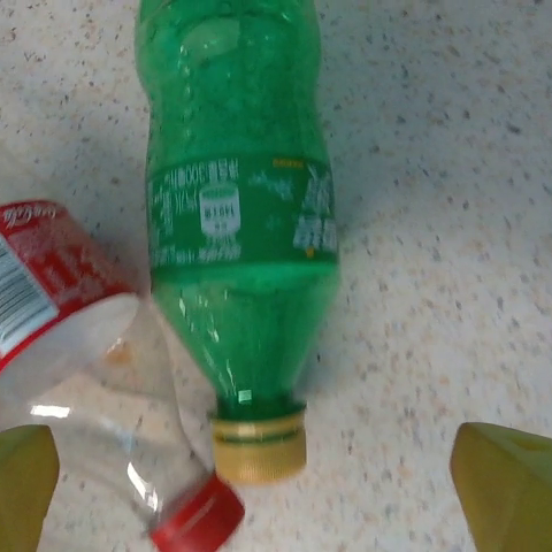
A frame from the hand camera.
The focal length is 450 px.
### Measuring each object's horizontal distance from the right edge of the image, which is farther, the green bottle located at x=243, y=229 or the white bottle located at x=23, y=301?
the white bottle

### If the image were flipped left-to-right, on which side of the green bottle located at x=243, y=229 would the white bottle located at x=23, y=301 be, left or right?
right

